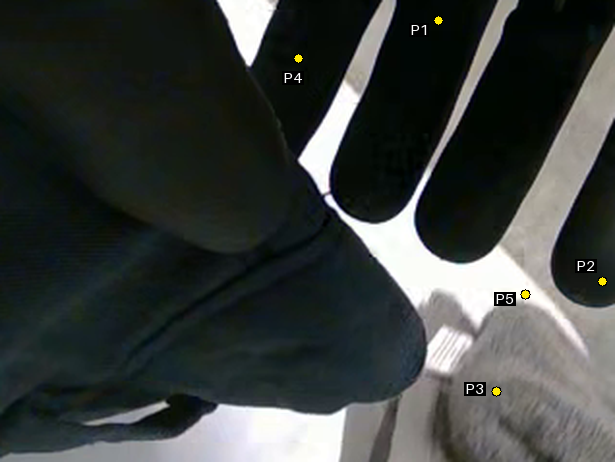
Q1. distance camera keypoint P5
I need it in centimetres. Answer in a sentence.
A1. It's about 65.0 centimetres away.

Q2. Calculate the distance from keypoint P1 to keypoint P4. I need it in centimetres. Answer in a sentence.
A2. My estimate is 2.5 centimetres.

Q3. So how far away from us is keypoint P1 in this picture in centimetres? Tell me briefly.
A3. Roughly 13.2 centimetres.

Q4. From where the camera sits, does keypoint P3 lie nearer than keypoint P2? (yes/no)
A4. no

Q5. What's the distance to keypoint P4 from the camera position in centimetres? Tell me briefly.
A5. 13.7 centimetres, roughly.

